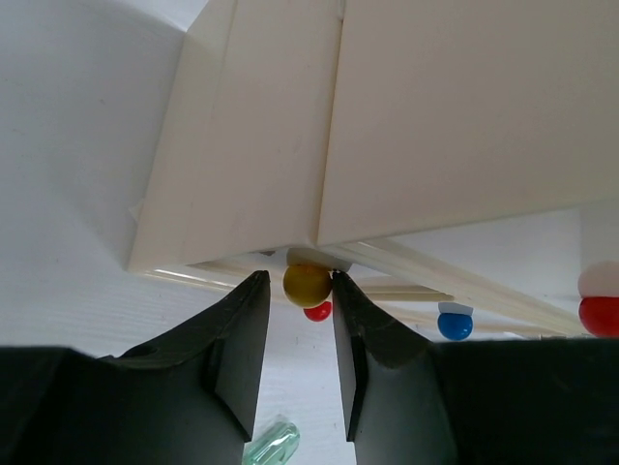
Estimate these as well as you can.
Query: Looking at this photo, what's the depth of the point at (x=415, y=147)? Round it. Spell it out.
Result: Three inches.
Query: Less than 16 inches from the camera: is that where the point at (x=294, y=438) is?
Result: Yep.
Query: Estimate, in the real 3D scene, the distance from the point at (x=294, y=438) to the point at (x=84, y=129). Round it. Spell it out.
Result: Nine inches.
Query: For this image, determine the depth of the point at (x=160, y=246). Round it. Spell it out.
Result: Seven inches.
